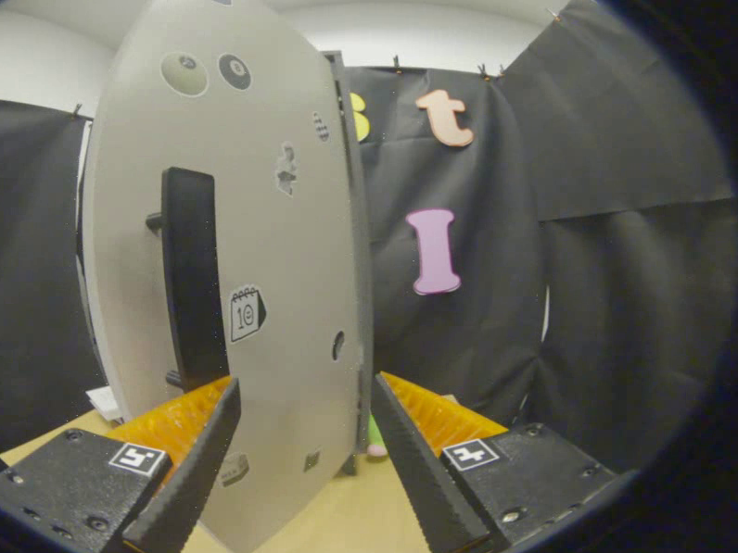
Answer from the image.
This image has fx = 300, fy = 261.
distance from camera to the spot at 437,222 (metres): 0.996
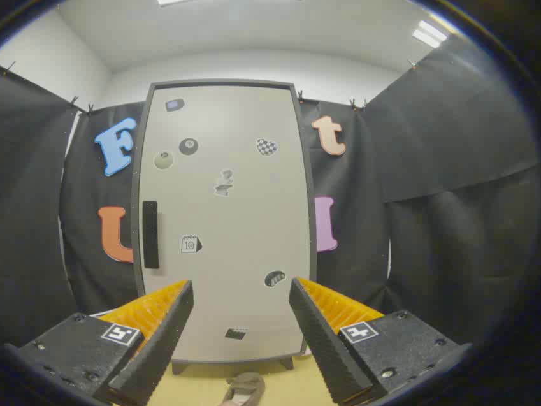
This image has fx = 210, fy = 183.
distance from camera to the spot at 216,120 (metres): 0.418
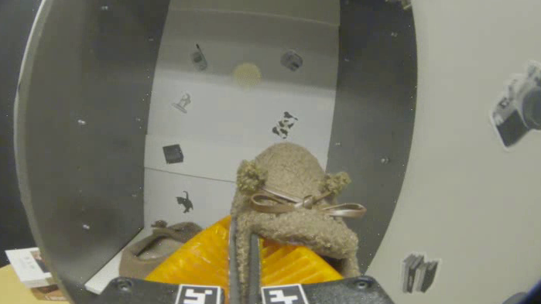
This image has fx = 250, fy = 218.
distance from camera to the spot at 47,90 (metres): 0.168
